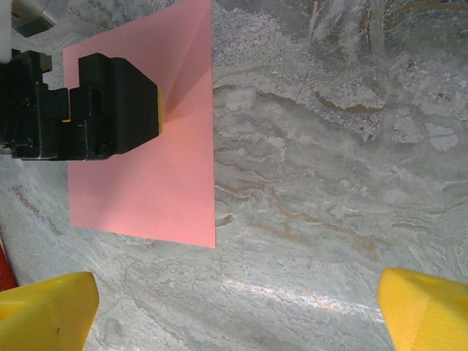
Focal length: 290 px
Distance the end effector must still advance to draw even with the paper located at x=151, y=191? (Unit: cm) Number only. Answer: 15.5
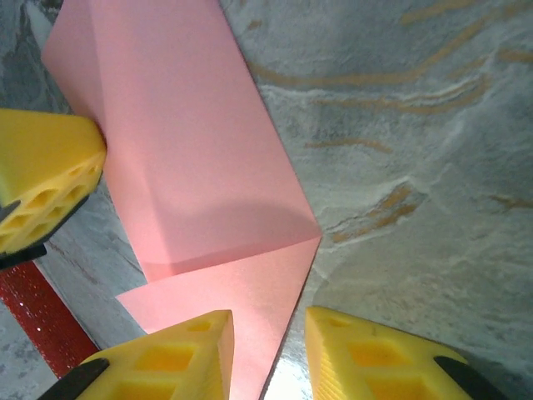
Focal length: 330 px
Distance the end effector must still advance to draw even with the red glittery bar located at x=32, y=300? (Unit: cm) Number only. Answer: 18.1
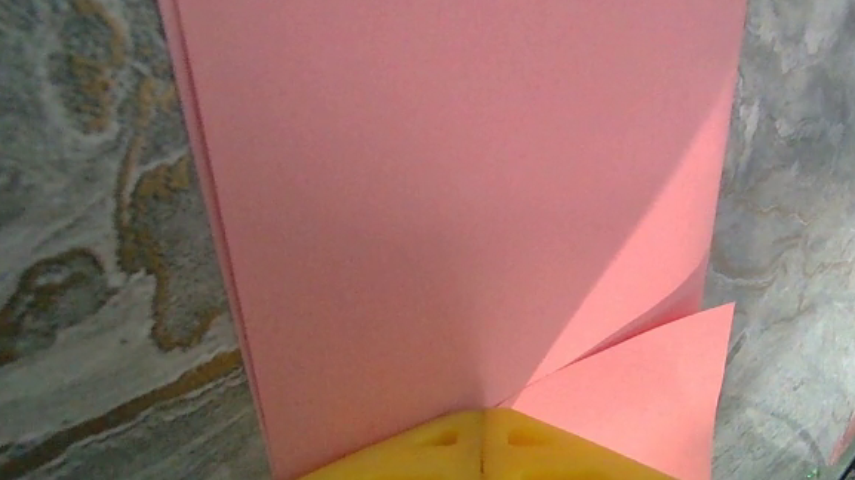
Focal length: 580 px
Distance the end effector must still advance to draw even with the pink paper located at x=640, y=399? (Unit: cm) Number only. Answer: 3.1
